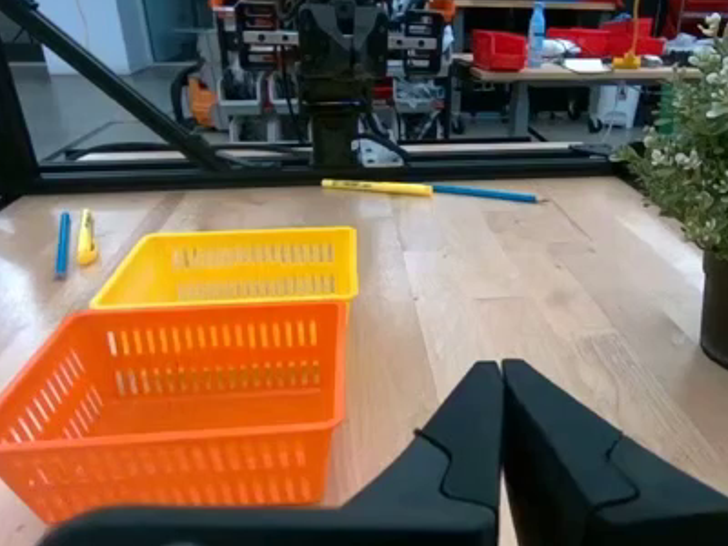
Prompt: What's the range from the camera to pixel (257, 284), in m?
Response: 0.464 m from the camera.

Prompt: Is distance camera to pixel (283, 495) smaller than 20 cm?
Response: No.

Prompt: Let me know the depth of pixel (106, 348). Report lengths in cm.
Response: The camera is 35.0 cm from pixel (106, 348).

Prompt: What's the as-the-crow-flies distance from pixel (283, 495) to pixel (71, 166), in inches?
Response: It's about 24.5 in.

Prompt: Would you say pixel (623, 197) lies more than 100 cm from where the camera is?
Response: No.

